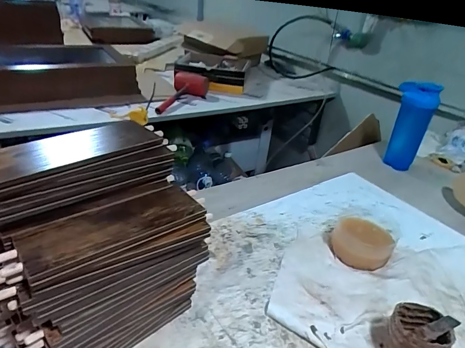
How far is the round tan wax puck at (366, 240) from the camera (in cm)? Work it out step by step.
Edges: (329, 243), (395, 243)
Real span: about 11.5 cm
Span in the image = 395 - 329 = 66 px
Focal length: about 340 px
Depth = focal length * real span / span in the image = 340 * 11.5 / 66 = 59.2 cm
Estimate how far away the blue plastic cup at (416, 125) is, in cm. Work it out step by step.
Edges: (422, 82), (402, 171)
Real span: about 24.8 cm
Span in the image = sqrt((422 - 402)^2 + (171 - 82)^2) = 91 px
Depth = focal length * real span / span in the image = 340 * 24.8 / 91 = 92.7 cm
